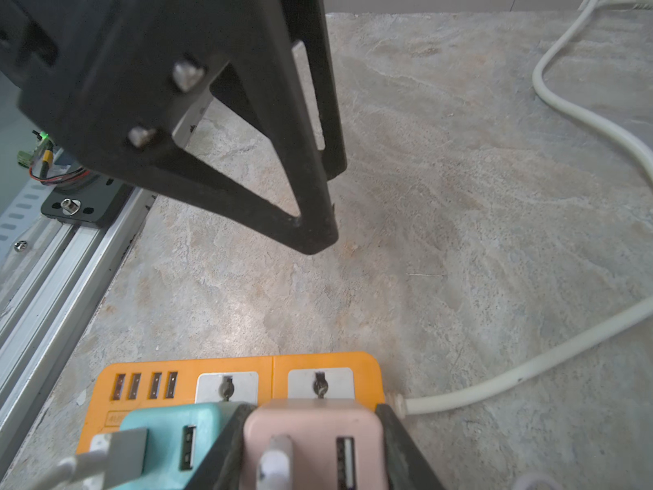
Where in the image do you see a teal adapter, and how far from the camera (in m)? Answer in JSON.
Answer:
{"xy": [169, 437], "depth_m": 0.092}

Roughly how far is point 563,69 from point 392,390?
0.339m

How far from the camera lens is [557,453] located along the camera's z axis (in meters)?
0.146

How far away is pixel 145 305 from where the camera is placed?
20.2cm

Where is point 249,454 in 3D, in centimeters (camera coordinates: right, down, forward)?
(-2.1, 5.4, 7.2)

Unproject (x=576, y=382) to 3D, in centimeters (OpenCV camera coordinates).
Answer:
(14.2, 7.4, 16.2)

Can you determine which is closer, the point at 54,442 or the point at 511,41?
the point at 54,442

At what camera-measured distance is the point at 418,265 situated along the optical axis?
0.668 ft

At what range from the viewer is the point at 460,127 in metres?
0.269

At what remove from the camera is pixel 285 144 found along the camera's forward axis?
7.7cm

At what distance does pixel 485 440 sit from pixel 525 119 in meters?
0.254

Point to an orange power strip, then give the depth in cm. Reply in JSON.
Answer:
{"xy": [185, 373], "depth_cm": 13.1}

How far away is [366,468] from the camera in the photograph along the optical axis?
0.072 meters

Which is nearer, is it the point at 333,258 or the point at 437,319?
the point at 437,319

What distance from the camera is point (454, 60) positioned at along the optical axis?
0.322 metres

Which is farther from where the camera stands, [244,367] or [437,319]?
[437,319]

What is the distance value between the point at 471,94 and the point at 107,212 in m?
0.364

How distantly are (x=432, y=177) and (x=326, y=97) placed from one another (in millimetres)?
148

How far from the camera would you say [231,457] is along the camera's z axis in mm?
67
